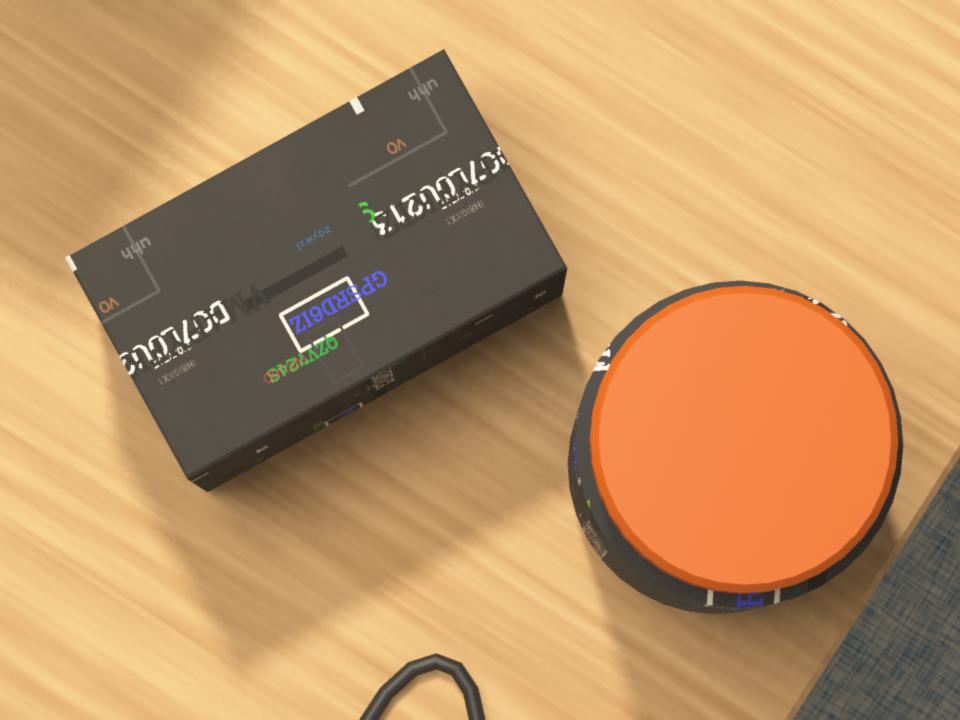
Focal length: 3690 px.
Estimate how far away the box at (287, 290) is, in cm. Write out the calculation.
True size ≈ 11.5 cm
Opposite edges: (131, 377), (510, 167)
Size in pixels = sqrt((510 - 131)^2 + (377 - 167)^2) = 433 px
Depth = focal length * true size / size in pixels = 3690 * 11.5 / 433 = 98.0 cm
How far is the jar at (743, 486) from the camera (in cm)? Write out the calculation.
True size ≈ 8.3 cm
Opposite edges: (692, 287), (773, 603)
Size in pixels = sqrt((773 - 692)^2 + (603 - 287)^2) = 326 px
Depth = focal length * true size / size in pixels = 3690 * 8.3 / 326 = 93.9 cm
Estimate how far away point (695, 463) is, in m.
0.92
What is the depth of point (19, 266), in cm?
105.2
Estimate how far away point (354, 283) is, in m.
0.98
